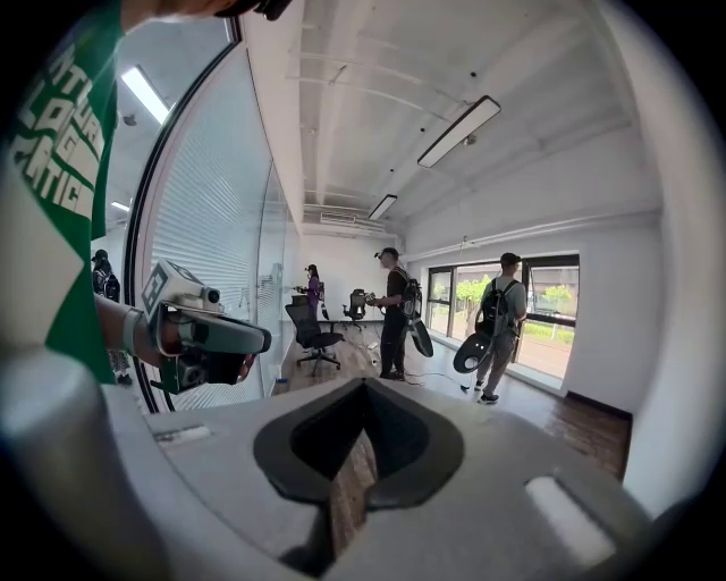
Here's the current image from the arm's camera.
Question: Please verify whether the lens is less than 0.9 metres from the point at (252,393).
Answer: No

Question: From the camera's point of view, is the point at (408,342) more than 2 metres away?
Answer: Yes

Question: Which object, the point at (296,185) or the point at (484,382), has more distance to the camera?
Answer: The point at (296,185) is deeper.

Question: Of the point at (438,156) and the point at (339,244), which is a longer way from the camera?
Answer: I'd go with the point at (339,244).

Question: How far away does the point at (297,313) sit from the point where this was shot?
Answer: The camera is 2.3 metres from the point at (297,313).

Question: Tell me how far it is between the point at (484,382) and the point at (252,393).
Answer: Somewhere around 2.7 metres.

